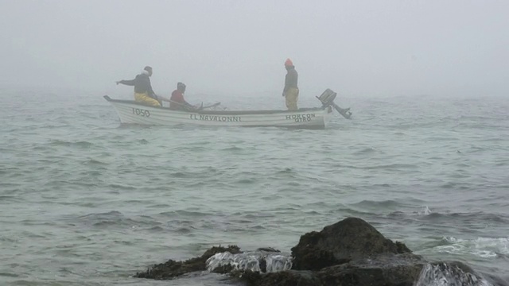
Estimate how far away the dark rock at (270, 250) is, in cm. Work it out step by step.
Endpoints: (256, 249), (280, 251)
Physical span ≈ 23.9 cm
Apparent span = sqrt((280 - 256)^2 + (251 - 249)^2) = 24 px
Focal length ≈ 1440 px
Depth = focal length * physical span / apparent span = 1440 * 23.9 / 24 = 1434.0 cm
